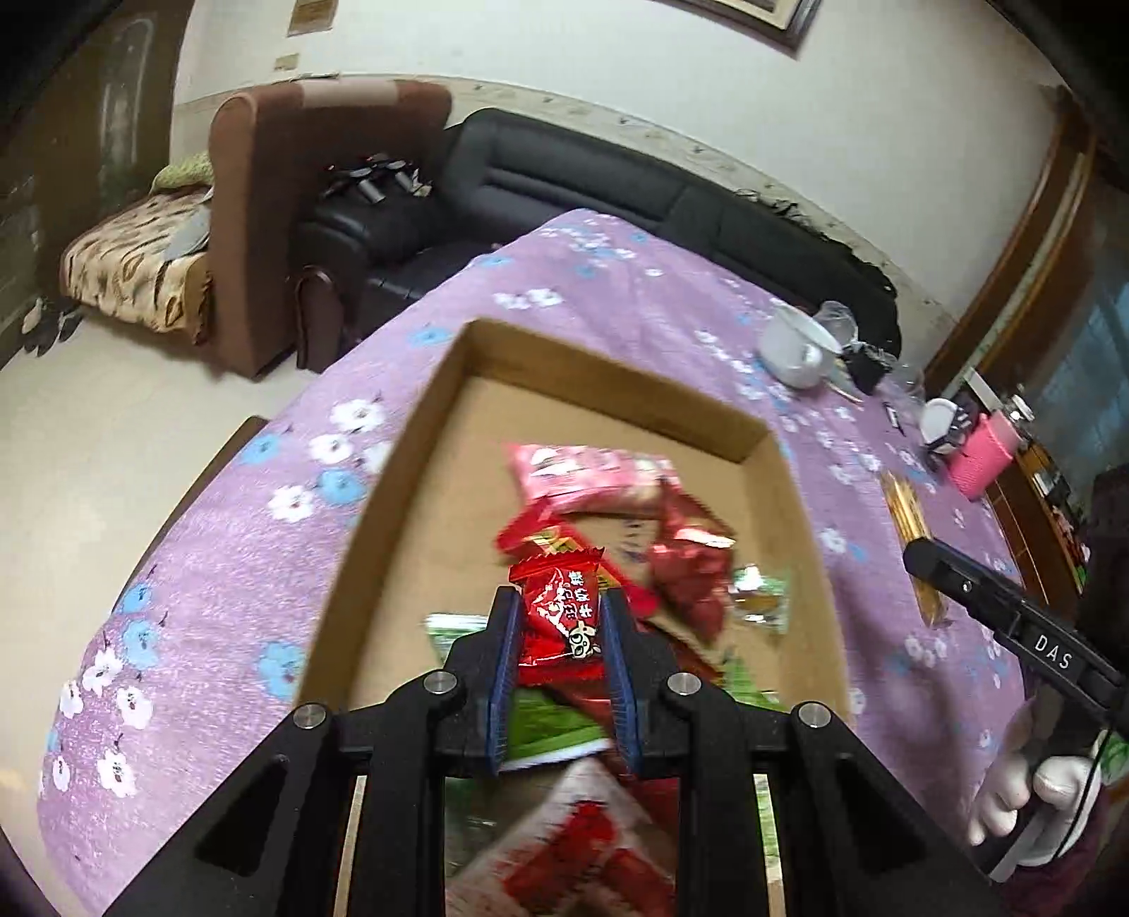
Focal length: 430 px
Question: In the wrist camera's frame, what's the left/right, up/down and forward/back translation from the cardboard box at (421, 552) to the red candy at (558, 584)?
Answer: right by 56 mm, down by 1 mm and back by 48 mm

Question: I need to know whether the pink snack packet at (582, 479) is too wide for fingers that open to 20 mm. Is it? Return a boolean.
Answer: true

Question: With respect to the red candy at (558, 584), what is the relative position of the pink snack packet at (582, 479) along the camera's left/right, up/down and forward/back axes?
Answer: right by 11 mm, up by 32 mm and forward by 74 mm

